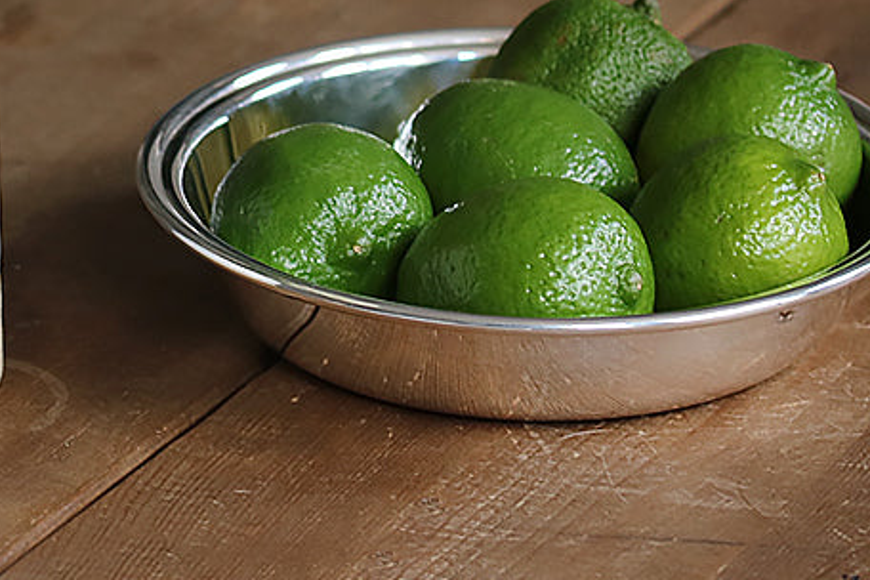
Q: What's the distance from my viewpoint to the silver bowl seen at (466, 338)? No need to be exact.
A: approximately 83 cm
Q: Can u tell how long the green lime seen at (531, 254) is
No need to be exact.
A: approximately 6 cm
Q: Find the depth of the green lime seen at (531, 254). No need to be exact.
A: approximately 83 cm
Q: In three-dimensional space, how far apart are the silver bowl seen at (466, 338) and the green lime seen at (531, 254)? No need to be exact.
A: approximately 3 cm
